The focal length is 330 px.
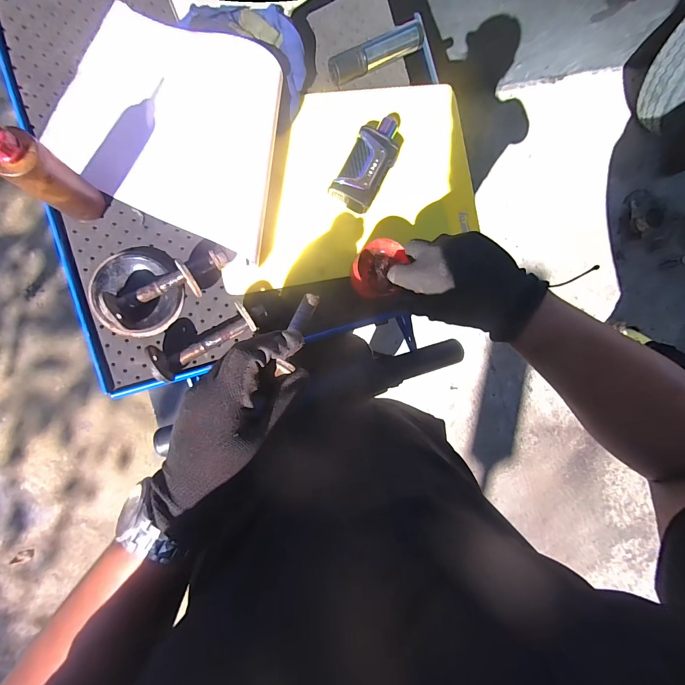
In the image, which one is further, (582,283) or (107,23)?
(582,283)

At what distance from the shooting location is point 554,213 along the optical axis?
1.50 m

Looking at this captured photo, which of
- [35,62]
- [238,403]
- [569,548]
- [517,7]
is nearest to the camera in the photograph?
[238,403]

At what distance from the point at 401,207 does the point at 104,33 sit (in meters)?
0.40

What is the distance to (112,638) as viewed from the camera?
20.7 cm

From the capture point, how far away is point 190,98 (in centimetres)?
38.6

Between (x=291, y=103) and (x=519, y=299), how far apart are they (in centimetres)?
35.2

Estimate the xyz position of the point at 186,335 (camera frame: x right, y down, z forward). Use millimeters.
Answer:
(-186, -8, 392)

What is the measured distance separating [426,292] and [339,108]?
282mm

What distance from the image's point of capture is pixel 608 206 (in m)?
1.51

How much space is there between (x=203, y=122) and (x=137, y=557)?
1.429ft

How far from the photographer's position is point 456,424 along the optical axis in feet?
4.69

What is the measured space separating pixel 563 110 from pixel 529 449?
1591mm

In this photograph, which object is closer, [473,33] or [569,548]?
[473,33]

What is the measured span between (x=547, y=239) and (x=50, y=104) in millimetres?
1678

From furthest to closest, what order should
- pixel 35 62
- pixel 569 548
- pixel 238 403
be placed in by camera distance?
1. pixel 569 548
2. pixel 35 62
3. pixel 238 403

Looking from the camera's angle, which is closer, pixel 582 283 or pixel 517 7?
pixel 517 7

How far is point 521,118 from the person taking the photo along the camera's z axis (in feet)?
4.94

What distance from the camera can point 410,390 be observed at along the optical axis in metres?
1.42

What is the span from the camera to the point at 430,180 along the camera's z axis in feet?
1.44

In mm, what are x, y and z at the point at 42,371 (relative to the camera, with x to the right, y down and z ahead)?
(-1147, 112, 1258)

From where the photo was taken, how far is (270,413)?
24.4cm

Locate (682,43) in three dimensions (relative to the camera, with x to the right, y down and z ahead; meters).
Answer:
(1.292, -1.136, 1.250)
